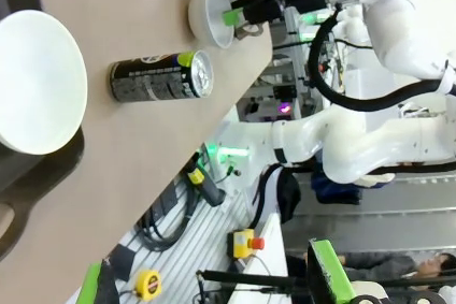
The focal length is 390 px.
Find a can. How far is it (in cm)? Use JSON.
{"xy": [180, 74], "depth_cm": 40.3}
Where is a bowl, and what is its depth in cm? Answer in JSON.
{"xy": [27, 71], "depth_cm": 30.6}
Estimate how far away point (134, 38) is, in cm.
51.4
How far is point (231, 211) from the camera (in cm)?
113.6
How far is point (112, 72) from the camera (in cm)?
45.5
